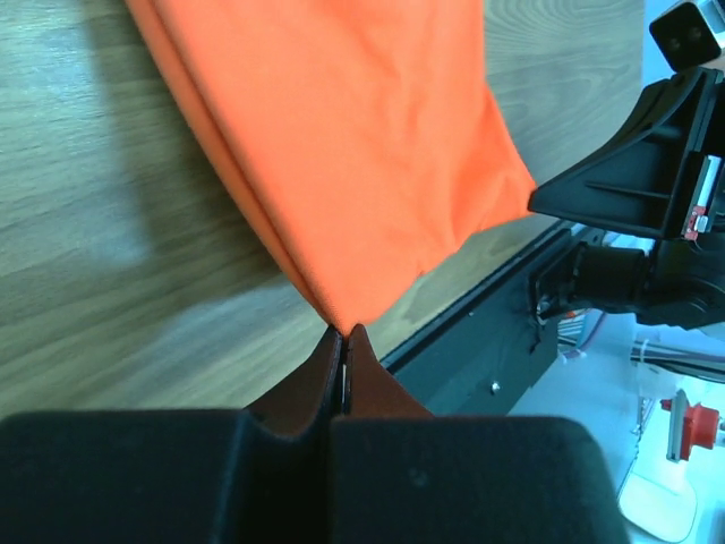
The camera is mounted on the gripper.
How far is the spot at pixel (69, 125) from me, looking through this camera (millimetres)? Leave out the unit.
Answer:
139
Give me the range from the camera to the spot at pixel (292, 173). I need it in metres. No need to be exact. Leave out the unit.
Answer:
0.17
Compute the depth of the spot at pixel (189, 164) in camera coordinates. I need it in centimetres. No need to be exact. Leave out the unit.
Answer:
17
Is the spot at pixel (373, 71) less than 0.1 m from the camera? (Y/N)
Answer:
N
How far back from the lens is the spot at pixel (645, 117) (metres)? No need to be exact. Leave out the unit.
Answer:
0.27
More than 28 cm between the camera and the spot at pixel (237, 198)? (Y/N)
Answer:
N
